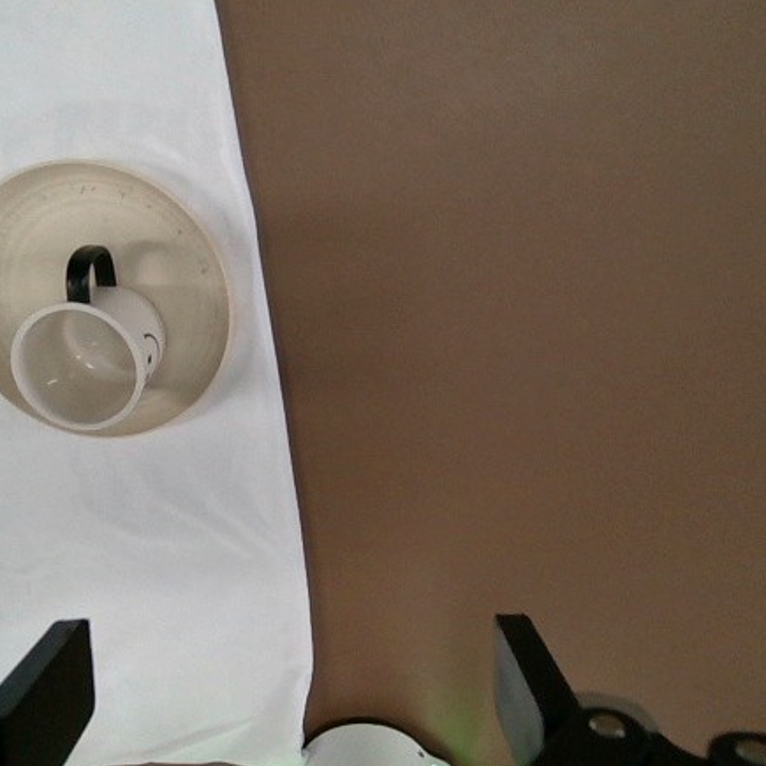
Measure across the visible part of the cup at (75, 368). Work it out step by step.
Physical size ≈ 11.3 cm
Edge pixels: (43, 415), (132, 290)
Size in pixels = √((132 − 43)² + (415 − 290)²) = 153 px
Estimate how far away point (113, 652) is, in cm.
67.0
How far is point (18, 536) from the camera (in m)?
0.630
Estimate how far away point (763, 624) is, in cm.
64.1
